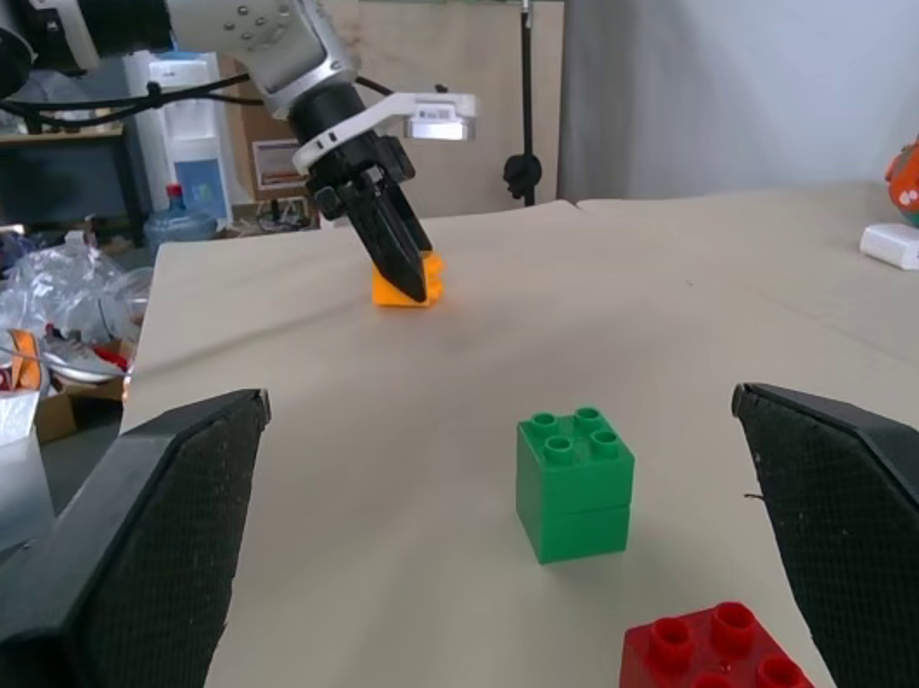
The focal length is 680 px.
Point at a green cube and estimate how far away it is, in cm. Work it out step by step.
Position in the image: (577, 464)
Opposite edges: (571, 416), (581, 556)
Size in the image = sqrt((581 - 571)**2 + (556 - 416)**2) = 140 px
Physical size ~ 4.8 cm
Depth = focal length * physical size / size in the image = 680 * 4.8 / 140 = 23.3 cm
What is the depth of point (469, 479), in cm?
27.5
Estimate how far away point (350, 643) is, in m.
0.201
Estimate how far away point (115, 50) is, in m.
0.358
